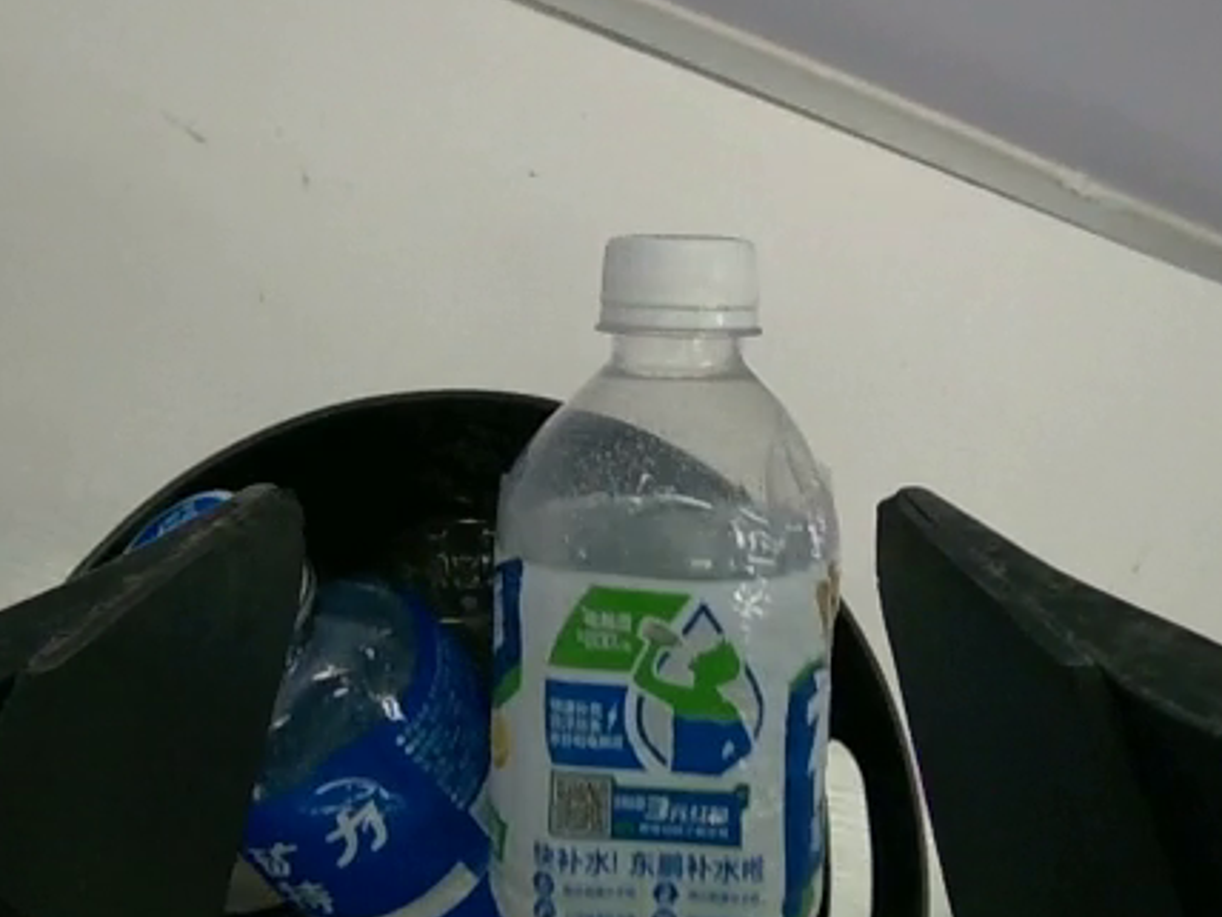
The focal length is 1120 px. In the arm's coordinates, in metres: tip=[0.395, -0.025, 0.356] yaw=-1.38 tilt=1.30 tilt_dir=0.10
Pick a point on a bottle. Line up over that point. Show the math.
Bottle: pixel (583, 535)
Going straight down, the gripper lands at: (493, 589)
Error right in the image ≈ 0.013 m
Error up in the image ≈ 0.007 m
Image right, in the arm's axes = (cos(yaw), sin(yaw)) = (cos(-1.38), sin(-1.38)) = (0.190, -0.982)
Image up, in the arm's axes = (-sin(yaw), cos(yaw)) = (0.982, 0.190)
Move = error right × image right + error up × image up = 0.013 × (0.190, -0.982) + 0.007 × (0.982, 0.190) = (0.009, -0.011) m
Target = tip + move = (0.395, -0.025) + (0.009, -0.011) = (0.404, -0.036) m
Distance to move = √(0.009² + (-0.011)²) = 0.014 m
Already lined up (within 0.02 m)? 0.014 < 0.02, so yes
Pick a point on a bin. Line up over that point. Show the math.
Bin: pixel (449, 467)
Going straight down, the gripper lands at: (493, 589)
Error right in the image ≈ 0.000 m
Error up in the image ≈ 0.041 m
Image right, in the arm's axes = (cos(yaw), sin(yaw)) = (cos(-1.38), sin(-1.38)) = (0.190, -0.982)
Image up, in the arm's axes = (-sin(yaw), cos(yaw)) = (0.982, 0.190)
Move = error right × image right + error up × image up = 0.000 × (0.190, -0.982) + 0.041 × (0.982, 0.190) = (0.040, 0.008) m
Target = tip + move = (0.395, -0.025) + (0.040, 0.008) = (0.435, -0.017) m
Distance to move = √(0.040² + 0.008²) = 0.041 m
Already lined up (within 0.02 m)? 0.041 ≥ 0.02, so no
